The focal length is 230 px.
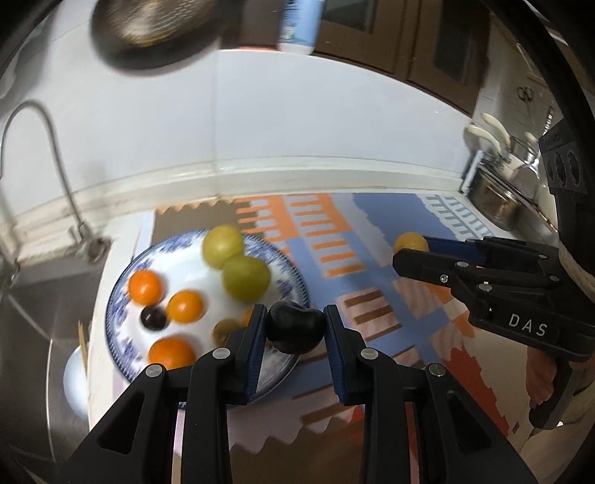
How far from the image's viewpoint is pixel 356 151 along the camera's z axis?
0.411 m

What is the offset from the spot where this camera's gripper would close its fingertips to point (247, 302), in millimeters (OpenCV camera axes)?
(-46, 13, 86)

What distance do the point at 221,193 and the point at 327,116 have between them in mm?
226

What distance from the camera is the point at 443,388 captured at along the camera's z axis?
0.176 ft

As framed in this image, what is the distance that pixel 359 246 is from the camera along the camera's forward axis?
318 millimetres

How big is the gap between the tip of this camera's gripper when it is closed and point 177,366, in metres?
0.104

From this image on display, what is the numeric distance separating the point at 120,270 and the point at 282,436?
266 mm

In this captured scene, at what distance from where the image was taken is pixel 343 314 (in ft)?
0.767

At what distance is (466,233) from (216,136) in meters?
0.532

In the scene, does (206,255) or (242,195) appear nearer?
(206,255)

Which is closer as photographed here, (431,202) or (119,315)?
(119,315)

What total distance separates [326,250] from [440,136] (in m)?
0.459

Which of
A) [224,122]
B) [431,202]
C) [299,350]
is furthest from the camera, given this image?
[431,202]

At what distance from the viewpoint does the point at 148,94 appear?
21.6 centimetres

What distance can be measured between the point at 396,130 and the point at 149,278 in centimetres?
50.3

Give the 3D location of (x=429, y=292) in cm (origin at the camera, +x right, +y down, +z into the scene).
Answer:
(18.3, 5.4, 26.8)

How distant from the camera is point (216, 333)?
18.0 centimetres

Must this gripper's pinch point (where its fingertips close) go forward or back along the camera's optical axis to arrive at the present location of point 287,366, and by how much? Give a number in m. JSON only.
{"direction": "forward", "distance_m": 0.043}

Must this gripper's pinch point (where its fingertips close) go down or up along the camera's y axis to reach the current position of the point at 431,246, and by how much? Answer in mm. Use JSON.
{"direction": "up", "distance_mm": 40}

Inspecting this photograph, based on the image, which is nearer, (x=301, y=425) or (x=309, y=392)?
(x=301, y=425)

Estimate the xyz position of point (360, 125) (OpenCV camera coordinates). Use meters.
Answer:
(0.123, -0.240, 0.371)

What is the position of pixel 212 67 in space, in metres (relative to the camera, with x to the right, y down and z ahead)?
(-0.116, -0.260, 0.227)

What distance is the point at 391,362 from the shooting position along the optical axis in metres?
0.071

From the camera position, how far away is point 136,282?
0.610 ft

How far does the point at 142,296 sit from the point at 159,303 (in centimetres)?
2.4

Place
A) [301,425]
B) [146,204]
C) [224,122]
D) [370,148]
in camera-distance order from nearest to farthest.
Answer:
[301,425] → [224,122] → [146,204] → [370,148]

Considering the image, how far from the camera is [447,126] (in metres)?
0.418
